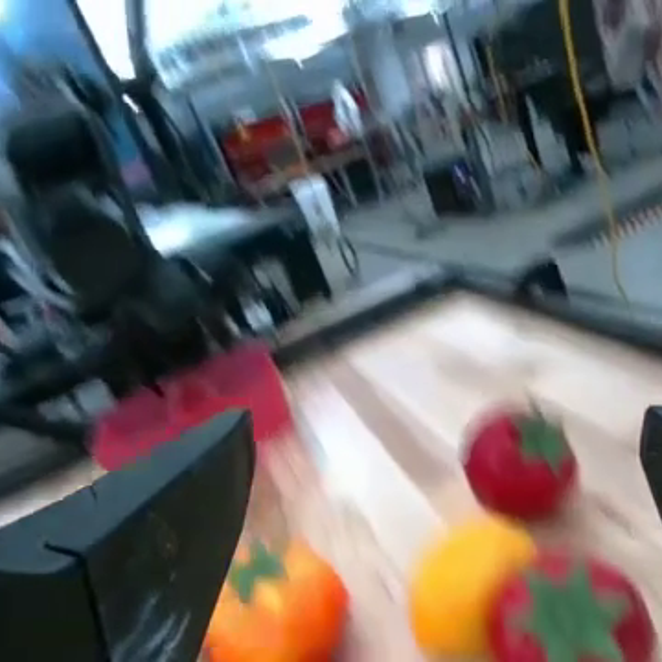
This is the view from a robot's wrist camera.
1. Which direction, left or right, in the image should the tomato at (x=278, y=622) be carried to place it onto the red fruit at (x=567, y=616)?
right
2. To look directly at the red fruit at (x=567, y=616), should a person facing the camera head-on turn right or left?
left
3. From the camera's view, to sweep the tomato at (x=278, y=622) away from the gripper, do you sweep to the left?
yes
